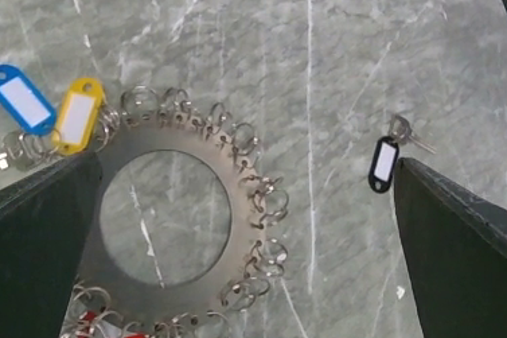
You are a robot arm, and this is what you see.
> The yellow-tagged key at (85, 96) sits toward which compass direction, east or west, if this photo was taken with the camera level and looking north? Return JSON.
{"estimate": "west"}
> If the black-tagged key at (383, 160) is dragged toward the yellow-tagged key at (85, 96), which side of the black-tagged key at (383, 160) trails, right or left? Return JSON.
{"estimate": "right"}
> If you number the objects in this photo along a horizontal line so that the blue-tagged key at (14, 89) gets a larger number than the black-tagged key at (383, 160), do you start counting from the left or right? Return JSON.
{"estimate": "right"}
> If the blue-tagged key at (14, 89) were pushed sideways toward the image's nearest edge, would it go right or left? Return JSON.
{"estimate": "left"}
